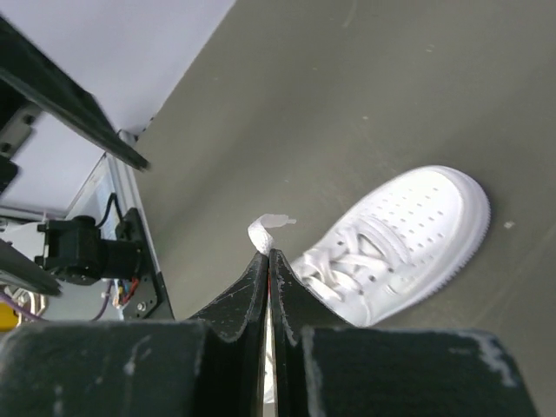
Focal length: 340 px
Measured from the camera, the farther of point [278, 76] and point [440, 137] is point [278, 76].
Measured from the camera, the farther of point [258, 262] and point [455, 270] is point [455, 270].
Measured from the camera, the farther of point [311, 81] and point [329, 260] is point [311, 81].
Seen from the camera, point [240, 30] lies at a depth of 52.4 centimetres.
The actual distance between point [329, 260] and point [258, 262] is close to 14.2 centimetres.
